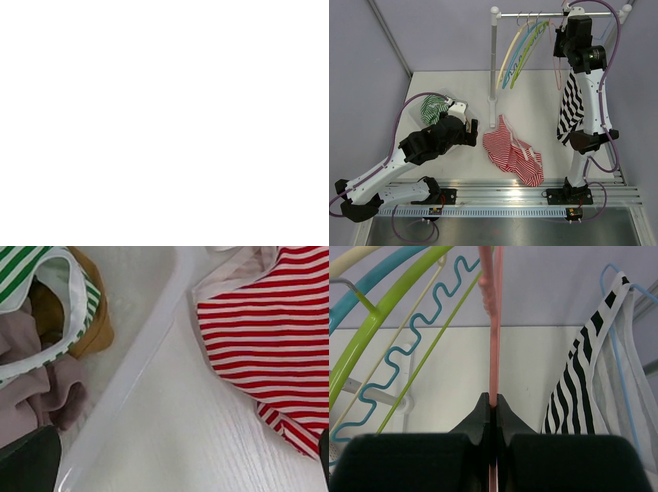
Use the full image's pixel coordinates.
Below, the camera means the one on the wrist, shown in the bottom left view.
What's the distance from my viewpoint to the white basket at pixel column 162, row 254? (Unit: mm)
330 mm.
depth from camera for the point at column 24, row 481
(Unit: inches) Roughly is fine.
Maybe 5 in.
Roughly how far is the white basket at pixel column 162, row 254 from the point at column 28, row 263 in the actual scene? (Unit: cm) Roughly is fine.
I get 9 cm.
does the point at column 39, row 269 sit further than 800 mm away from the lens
No.
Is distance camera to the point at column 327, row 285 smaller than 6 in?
No.
